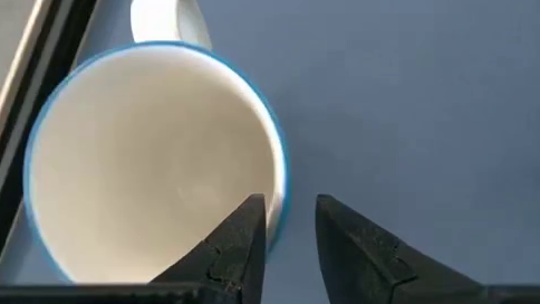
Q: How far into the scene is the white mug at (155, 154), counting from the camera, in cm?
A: 14.4 cm
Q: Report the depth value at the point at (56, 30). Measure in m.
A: 0.226 m
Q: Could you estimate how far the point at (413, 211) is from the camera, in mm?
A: 211 mm
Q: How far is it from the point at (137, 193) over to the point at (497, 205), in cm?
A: 19.1 cm
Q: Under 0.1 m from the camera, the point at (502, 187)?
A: no
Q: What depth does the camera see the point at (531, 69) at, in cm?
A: 20.6 cm
